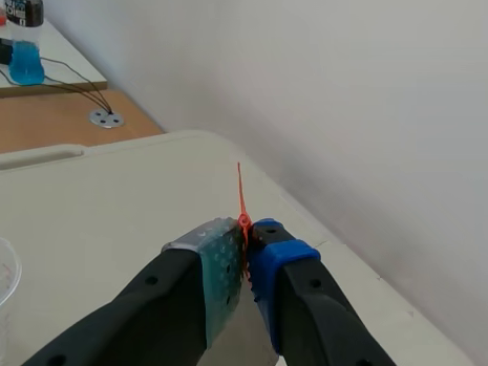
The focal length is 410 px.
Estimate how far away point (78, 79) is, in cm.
99.2
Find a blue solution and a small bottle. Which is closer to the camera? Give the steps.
Blue solution: pixel (25, 69), depth ≈ 89.8 cm
Small bottle: pixel (23, 2), depth ≈ 80.0 cm
Depths: 80.0 < 89.8
Answer: small bottle
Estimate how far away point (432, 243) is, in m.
0.62
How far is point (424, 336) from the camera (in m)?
0.50
